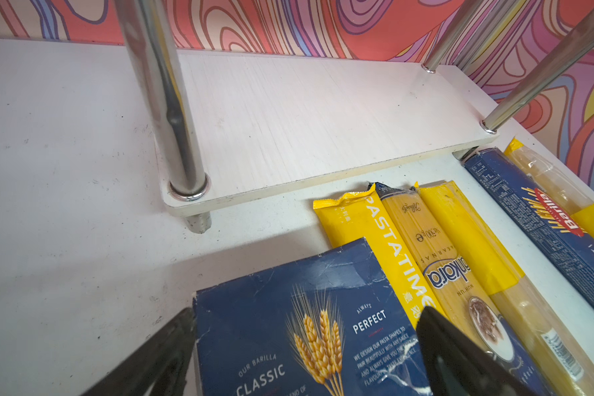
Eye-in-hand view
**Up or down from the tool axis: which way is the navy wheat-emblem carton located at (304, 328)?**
down

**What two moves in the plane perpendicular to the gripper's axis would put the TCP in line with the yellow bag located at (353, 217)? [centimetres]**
right 5.5 centimetres and down 4.8 centimetres

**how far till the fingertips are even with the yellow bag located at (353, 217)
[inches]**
about 6.0 inches

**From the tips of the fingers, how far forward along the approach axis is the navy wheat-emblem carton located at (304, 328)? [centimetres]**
about 3.4 centimetres

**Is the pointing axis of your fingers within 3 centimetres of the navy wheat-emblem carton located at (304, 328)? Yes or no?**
no

